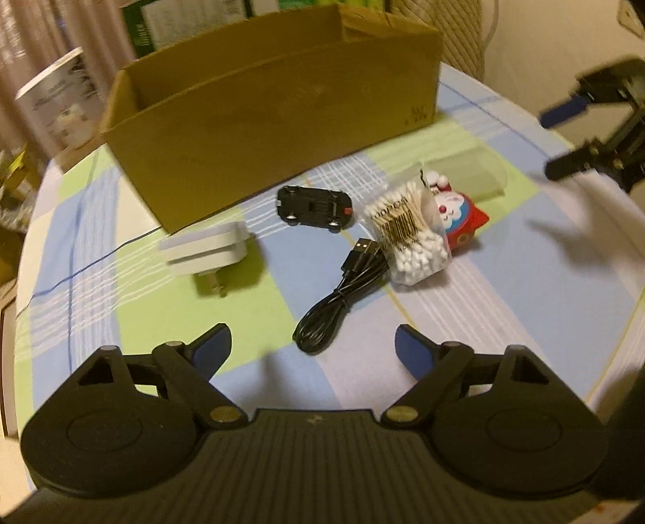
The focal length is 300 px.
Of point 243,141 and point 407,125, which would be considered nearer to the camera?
point 243,141

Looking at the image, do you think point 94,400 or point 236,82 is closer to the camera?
point 94,400

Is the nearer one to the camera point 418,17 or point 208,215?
point 208,215

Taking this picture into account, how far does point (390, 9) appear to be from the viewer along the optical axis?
0.54 metres

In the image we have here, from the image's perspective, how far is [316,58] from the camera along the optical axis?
8.00 inches

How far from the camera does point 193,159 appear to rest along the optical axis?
0.22 metres

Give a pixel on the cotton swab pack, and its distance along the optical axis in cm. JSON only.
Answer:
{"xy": [409, 238], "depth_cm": 19.6}

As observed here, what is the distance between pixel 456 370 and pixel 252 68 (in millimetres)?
223

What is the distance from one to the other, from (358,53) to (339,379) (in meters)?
0.26

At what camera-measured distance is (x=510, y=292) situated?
20.1cm

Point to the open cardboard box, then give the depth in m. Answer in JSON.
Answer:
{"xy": [282, 117], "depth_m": 0.235}

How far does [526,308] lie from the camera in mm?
192

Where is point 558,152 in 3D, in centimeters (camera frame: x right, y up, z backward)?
(33.3, 14.1, -29.2)

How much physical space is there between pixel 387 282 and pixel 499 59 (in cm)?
98.0

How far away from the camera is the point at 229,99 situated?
0.20 meters

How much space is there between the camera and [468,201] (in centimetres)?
20.3

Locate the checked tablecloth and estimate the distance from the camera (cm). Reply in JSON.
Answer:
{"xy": [524, 290], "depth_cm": 20.0}

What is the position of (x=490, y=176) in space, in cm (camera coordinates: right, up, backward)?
(18.6, 8.4, -27.3)

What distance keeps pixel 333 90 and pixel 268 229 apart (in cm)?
13.7

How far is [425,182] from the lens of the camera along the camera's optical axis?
0.22 meters
